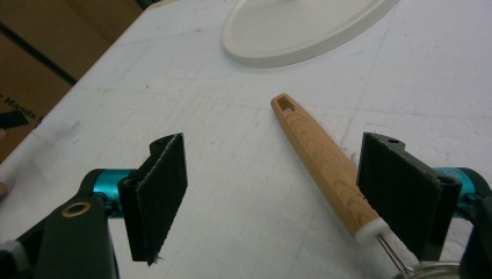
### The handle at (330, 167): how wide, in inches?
0.9 inches.

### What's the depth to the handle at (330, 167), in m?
0.142 metres.

